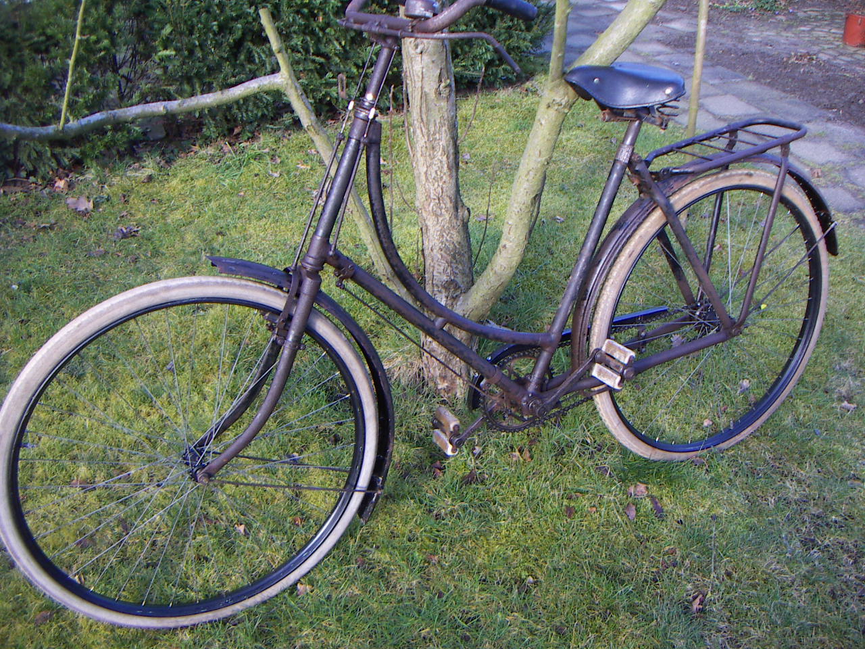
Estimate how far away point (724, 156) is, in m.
1.900
